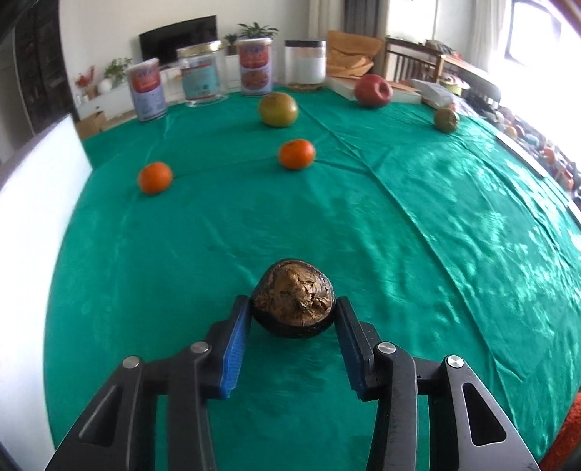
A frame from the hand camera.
| the green tablecloth located at (409, 237) distance to camera | 17.2 centimeters |
| distant one of the surface at (239, 270), the oranges located at (296, 154) | The oranges located at (296, 154) |
| the surface at (264, 224) z-depth | 17.9 centimeters |
